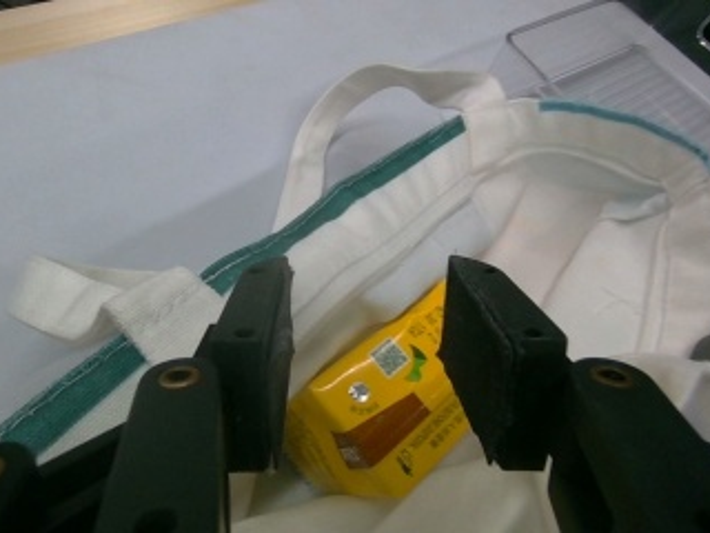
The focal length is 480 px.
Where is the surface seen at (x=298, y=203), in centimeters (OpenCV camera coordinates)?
(-3.5, -3.8, 29.2)

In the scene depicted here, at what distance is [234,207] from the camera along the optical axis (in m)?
0.289

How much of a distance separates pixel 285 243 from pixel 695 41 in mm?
525

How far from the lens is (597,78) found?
0.444 meters

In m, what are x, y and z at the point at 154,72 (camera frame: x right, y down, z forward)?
(-0.139, -0.134, 0.322)

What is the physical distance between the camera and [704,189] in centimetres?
24.7

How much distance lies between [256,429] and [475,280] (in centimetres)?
4.8

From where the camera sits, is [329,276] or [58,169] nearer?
[329,276]

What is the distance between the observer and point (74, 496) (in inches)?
2.39

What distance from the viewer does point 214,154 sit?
0.994ft

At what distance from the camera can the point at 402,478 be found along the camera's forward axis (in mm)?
141

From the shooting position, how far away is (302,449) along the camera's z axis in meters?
0.170

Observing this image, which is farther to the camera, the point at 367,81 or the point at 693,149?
the point at 367,81

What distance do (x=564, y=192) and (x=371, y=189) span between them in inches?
5.97

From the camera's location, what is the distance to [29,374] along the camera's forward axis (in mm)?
219

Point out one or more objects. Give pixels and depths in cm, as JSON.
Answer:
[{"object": "yellow juice carton", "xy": [384, 400], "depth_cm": 14.5}]

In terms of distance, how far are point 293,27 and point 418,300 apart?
29.7cm

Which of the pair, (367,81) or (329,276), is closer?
(329,276)
